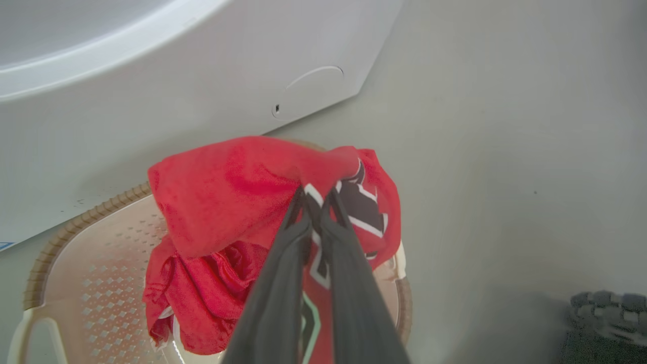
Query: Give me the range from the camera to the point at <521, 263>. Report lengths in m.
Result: 0.398 meters
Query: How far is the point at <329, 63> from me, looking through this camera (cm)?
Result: 31.2 centimeters
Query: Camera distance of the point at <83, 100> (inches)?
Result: 7.4 inches
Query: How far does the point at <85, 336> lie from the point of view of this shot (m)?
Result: 0.204 meters
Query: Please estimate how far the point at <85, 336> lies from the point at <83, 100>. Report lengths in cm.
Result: 20.0 centimeters
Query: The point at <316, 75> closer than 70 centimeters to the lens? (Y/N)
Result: Y
